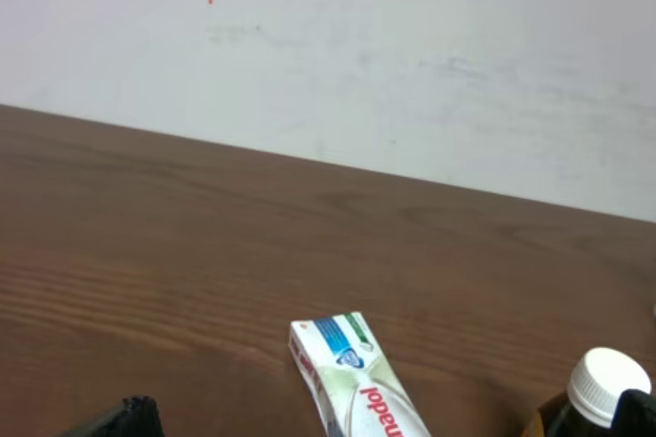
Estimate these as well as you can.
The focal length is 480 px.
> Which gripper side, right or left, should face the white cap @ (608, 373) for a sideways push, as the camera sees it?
right
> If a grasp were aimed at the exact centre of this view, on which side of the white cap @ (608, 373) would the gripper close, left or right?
left
